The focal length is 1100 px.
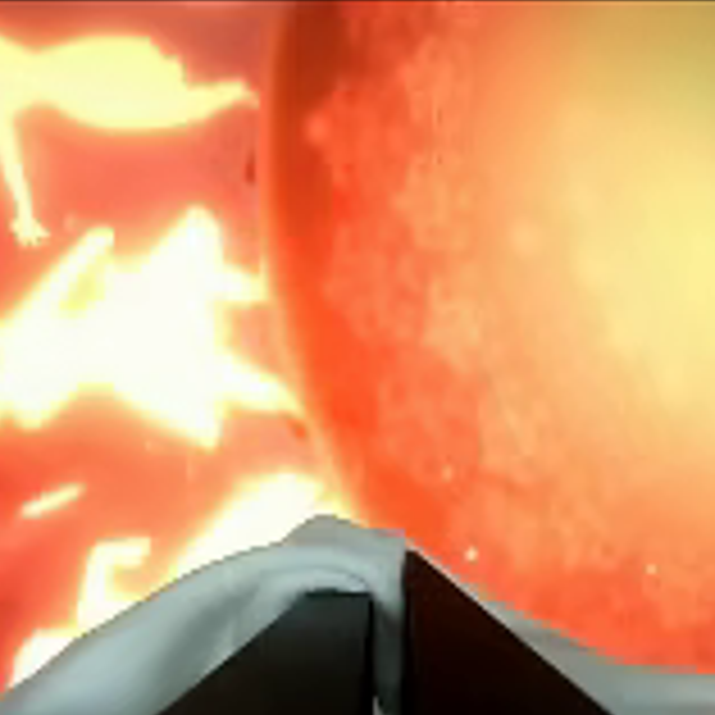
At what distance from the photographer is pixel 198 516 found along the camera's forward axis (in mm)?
530

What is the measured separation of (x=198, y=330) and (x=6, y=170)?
0.12 meters

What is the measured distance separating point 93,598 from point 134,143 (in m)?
0.22

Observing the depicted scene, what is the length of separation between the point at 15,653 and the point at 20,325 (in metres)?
0.15

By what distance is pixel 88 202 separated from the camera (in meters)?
0.54

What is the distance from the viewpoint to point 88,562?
20.11 inches

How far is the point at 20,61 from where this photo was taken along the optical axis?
21.10 inches

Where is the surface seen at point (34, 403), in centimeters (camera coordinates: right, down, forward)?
(-15.2, 2.1, 51.5)

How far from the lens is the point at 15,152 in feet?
1.76

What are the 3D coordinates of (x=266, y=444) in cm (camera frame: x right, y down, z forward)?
(-4.5, 4.3, 54.5)

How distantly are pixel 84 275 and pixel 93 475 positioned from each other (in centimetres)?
9.7

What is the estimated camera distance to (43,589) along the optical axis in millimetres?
503

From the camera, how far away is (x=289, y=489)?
545mm

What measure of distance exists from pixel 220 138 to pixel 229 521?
19.4 cm

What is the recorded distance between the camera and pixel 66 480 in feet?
1.69

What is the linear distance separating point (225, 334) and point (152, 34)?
156 millimetres

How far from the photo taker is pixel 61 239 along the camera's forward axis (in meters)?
0.53

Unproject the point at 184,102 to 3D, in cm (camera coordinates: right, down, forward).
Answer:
(-8.7, -12.9, 55.9)
